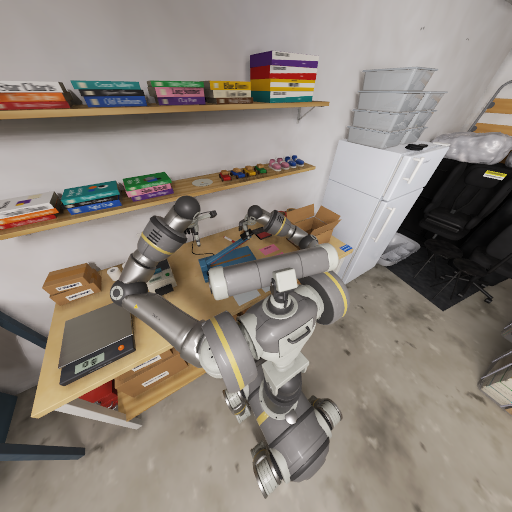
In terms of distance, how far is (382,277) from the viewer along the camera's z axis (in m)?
2.29

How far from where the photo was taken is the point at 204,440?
4.009 feet

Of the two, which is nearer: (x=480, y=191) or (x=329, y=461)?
(x=329, y=461)

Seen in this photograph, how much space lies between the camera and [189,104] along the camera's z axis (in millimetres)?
799

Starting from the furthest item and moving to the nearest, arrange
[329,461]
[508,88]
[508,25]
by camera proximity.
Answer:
[508,88]
[508,25]
[329,461]

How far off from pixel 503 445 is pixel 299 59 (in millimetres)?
2654

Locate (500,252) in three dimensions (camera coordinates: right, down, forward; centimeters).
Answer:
(225.7, -3.2, 169.3)

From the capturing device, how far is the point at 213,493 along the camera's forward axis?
1.06 metres

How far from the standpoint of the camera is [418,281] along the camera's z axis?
224.5 centimetres

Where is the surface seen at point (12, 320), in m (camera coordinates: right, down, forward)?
(-1.405, 0.372, 1.058)

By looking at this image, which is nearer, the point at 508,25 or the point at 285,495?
the point at 285,495

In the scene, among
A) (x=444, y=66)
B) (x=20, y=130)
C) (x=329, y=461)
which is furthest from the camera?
(x=444, y=66)

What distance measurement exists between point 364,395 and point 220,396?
1103 mm

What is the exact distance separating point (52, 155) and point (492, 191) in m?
3.68

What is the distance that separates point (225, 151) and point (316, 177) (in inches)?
37.79

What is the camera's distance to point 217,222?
144.9cm

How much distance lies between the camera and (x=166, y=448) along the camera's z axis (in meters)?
1.19

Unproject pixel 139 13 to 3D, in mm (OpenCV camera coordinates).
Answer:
(-450, -937, 708)

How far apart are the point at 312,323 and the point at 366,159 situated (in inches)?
59.87

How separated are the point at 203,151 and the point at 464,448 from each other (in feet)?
8.31

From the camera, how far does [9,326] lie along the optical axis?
1047 mm

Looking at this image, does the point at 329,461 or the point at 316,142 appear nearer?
the point at 329,461

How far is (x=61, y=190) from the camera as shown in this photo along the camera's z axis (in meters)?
0.88
